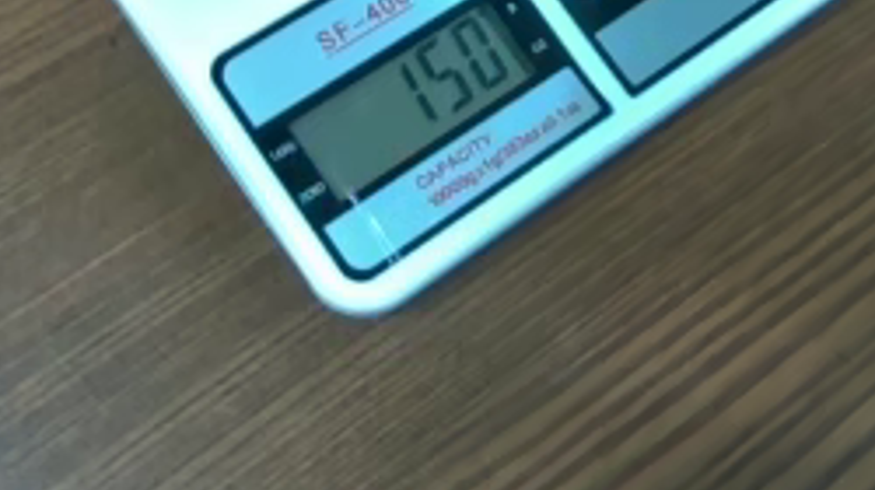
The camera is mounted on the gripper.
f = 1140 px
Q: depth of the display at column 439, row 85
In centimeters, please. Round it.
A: 24 cm.
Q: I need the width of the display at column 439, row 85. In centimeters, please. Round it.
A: 2 cm.
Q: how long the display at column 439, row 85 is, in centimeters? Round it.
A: 5 cm.
